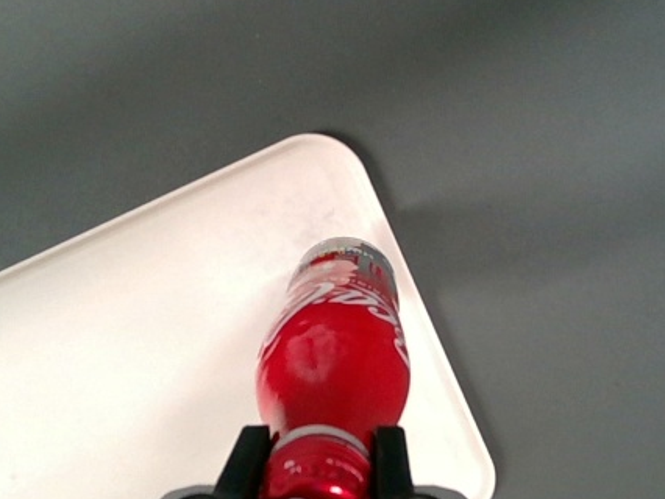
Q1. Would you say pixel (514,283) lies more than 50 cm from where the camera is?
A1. No

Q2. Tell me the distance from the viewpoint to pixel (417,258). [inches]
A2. 14.3 in

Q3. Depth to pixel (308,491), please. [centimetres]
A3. 11.8 cm

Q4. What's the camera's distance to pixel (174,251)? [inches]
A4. 14.8 in

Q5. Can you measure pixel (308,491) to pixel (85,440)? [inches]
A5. 13.3 in

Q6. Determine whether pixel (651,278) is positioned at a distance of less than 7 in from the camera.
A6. No

